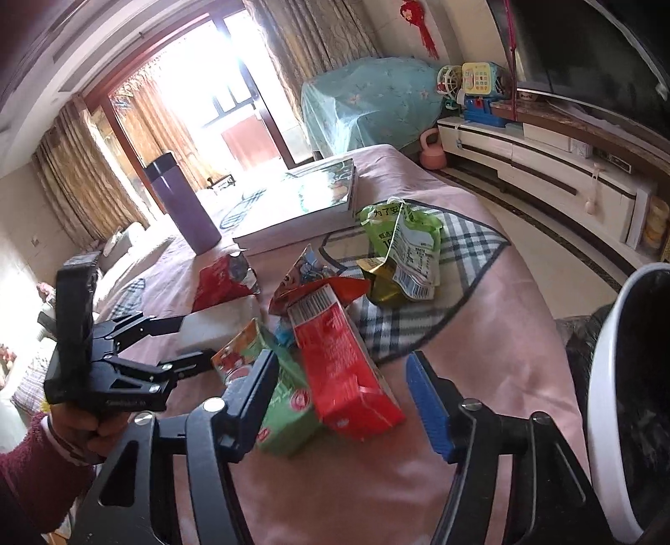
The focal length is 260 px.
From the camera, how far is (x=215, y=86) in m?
2.357

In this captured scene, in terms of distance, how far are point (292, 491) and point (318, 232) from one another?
0.261m

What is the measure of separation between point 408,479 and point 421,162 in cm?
167.1

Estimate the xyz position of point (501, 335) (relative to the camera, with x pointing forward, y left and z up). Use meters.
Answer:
(0.136, -0.100, -0.029)

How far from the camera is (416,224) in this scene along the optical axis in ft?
0.737

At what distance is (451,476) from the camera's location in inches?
3.79

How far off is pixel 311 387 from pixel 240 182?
3.659 m

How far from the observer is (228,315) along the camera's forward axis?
0.212 m

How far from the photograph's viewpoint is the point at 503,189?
101.9cm

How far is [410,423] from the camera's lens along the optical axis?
127mm

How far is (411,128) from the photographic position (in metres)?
1.259

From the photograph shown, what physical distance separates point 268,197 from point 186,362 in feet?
1.003

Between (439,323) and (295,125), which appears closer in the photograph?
(439,323)

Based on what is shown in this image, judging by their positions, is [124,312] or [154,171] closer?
[154,171]

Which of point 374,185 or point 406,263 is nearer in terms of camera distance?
point 406,263

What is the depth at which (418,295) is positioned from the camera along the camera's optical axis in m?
0.175

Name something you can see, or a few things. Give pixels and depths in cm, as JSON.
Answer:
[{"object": "red carton", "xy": [344, 377], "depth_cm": 11.3}]

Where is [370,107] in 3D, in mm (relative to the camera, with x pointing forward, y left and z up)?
(1233, -175, 1056)
